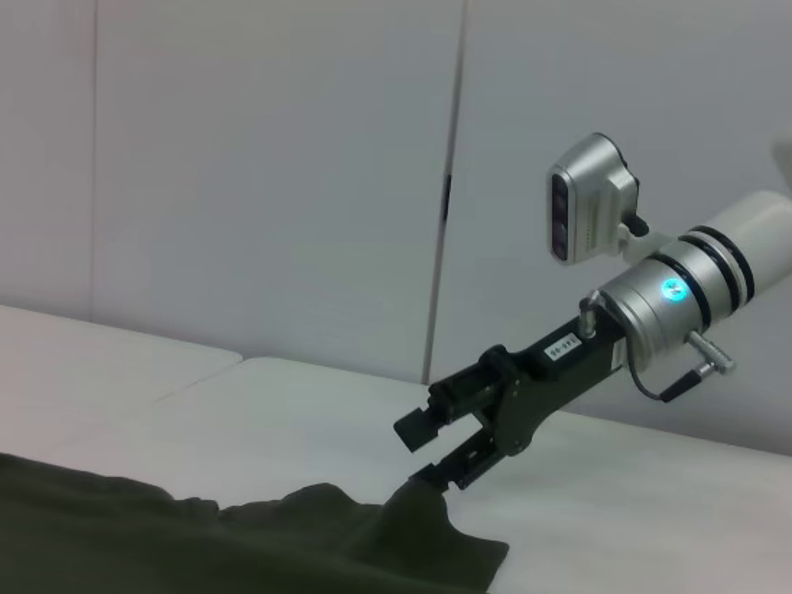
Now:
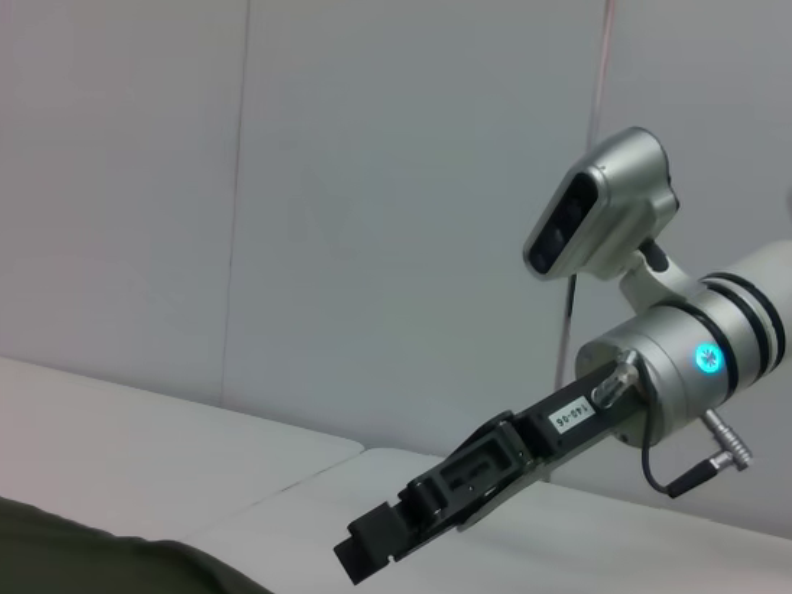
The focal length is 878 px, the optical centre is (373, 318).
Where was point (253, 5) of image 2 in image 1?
out of view
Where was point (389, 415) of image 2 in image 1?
[267, 325]
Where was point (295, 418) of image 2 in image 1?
[169, 330]
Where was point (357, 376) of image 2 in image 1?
[233, 286]
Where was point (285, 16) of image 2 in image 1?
out of view
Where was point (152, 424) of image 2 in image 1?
[13, 339]
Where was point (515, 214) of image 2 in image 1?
[390, 115]
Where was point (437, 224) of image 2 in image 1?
[311, 126]
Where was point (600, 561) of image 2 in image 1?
hidden
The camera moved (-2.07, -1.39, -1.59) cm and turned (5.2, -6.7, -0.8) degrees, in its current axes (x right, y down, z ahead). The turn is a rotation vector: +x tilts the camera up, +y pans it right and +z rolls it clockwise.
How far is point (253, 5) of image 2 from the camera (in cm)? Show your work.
In image 1: out of view, so can't triangulate
Estimated depth ≈ 93.8 cm
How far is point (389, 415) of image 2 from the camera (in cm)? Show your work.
In image 1: (267, 325)
Lens distortion: small
With the camera's turn undone = (267, 325) rotated by (-5.2, 6.7, 0.8) degrees = (369, 404)
Disparity in x = 369 − 389 = -20 px
Pixels from centre = 369 − 373 = -4 px
Depth = (focal length × move right − pixels from centre × move ahead) ÷ disparity = (878 × (-2.07) − (-4) × (-1.59)) ÷ (-20) = (-1817.46 − 6.36) ÷ (-20) = -1823.82 ÷ (-20) = 91.2 cm
